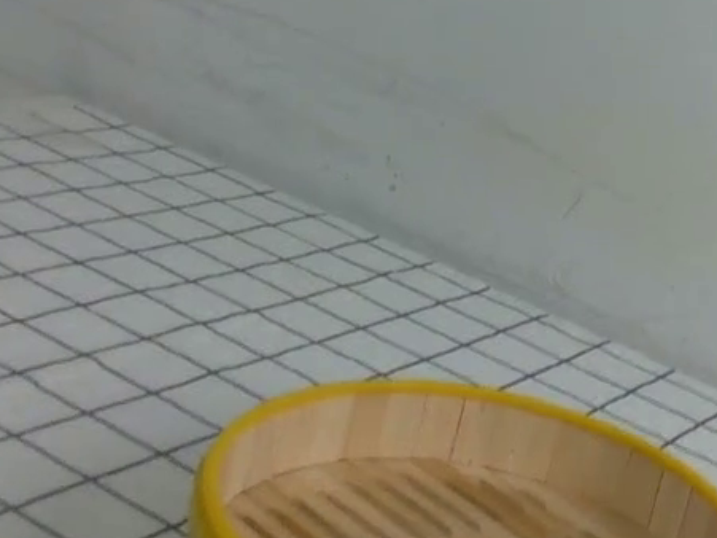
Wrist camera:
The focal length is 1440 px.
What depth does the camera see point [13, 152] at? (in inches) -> 41.6 inches.
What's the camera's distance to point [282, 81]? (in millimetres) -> 1082 millimetres.
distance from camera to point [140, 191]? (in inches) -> 40.4 inches.
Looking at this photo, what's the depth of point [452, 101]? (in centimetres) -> 98.6 centimetres.
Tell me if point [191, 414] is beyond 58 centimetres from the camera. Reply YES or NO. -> YES.
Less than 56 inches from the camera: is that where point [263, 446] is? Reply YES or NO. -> YES.
